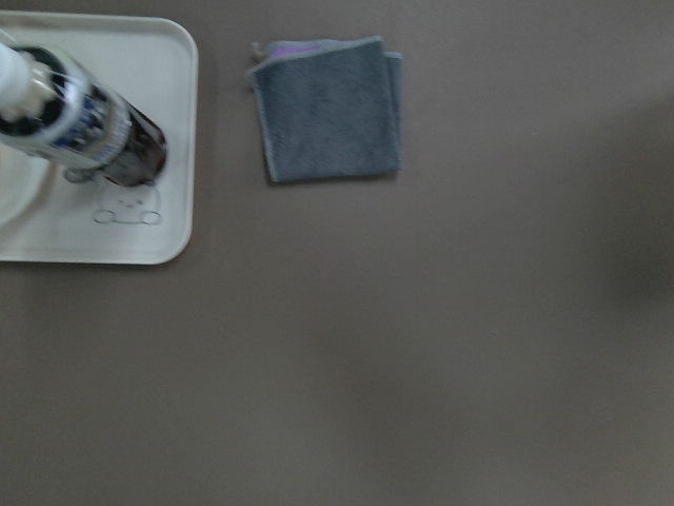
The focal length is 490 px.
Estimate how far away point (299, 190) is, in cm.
45.5
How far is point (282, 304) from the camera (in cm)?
45.3
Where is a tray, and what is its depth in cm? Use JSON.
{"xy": [55, 220], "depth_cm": 43.8}
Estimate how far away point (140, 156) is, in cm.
38.8
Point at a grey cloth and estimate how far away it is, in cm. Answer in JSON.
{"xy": [329, 94], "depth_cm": 44.8}
